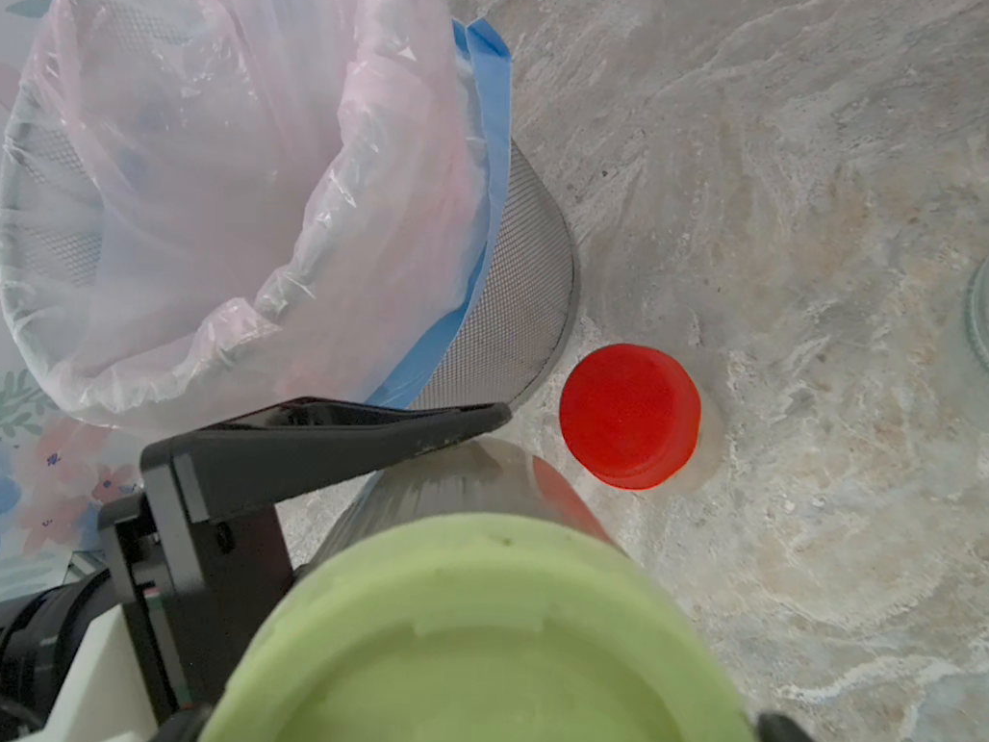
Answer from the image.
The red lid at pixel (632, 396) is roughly 7.2cm across.
